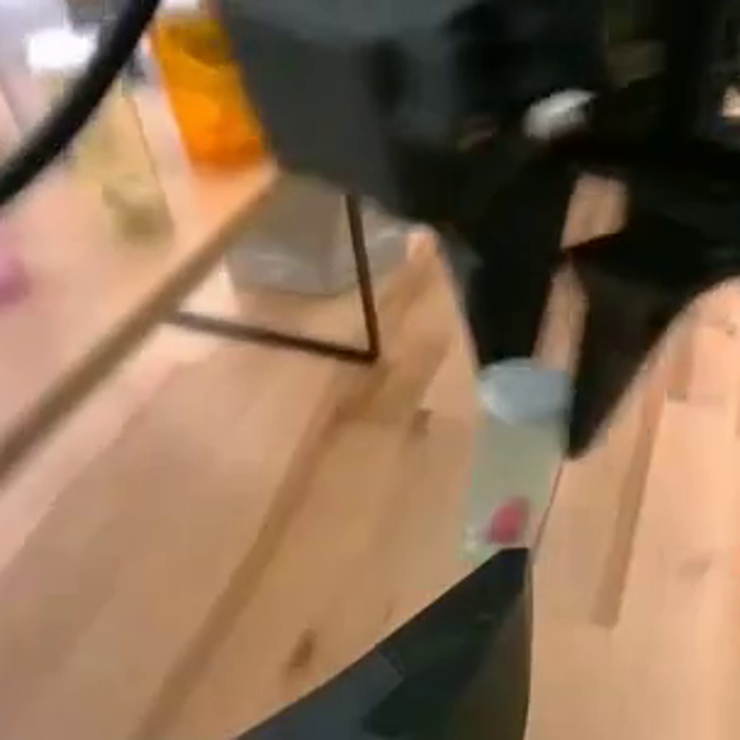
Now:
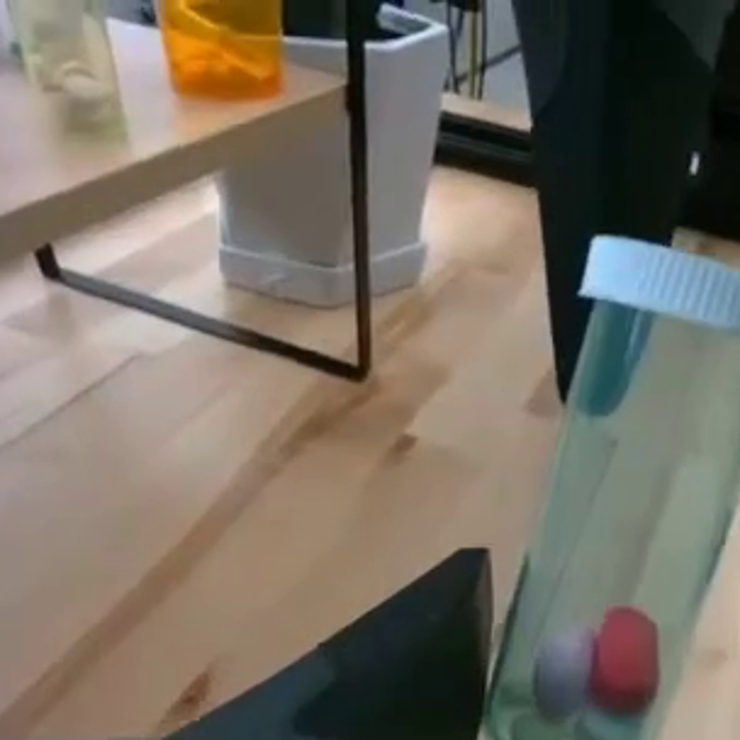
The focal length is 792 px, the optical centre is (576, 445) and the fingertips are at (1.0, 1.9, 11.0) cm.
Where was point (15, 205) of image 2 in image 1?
[108, 325]
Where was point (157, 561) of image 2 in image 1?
[244, 553]
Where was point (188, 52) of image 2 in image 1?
[199, 126]
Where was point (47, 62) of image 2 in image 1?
[105, 172]
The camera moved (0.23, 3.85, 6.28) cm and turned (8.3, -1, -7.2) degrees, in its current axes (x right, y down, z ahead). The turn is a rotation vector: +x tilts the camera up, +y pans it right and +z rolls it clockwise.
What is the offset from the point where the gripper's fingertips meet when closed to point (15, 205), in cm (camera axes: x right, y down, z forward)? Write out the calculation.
Match in image 1: (108, 325)
Lens distortion: small
Corrected for the turn = (108, 325) rotated by (-8.3, 1, 7.2) degrees = (145, 386)
Disparity in y = 386 - 205 = 181 px
Pixels from centre = 386 - 445 = -59 px
Depth = (focal length · move down - pixels from centre · move ahead) / disparity = (792 · 3.85 - (-59) · 6.28) / 181 = (3049.2 - (-370.52)) / 181 = 3419.72 / 181 = 18.9 cm
Right of the camera ≈ -13.6 cm
Down from the camera ≈ -5.8 cm
Offset = (right, down, depth) - fingertips = (-13.6, -5.8, 18.9) - (1.0, 1.9, 11.0) = (-14.6, -7.7, 7.9) cm
If I closed now, would that point be between the fingertips? no
